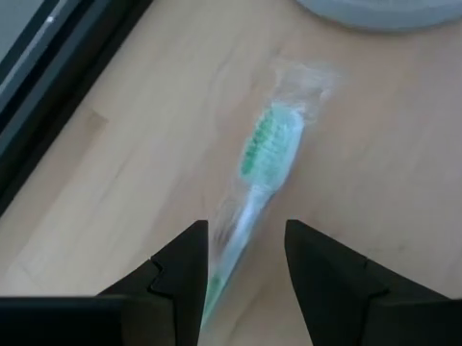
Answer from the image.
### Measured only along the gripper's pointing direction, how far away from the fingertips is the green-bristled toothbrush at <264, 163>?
1.7cm

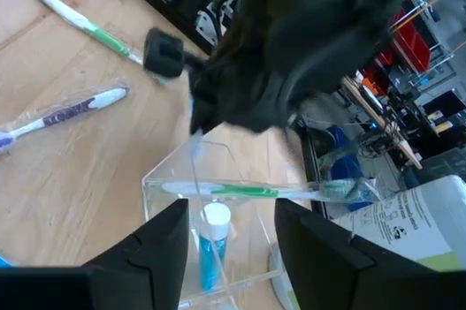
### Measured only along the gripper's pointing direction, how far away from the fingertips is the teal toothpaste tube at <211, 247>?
9.2cm

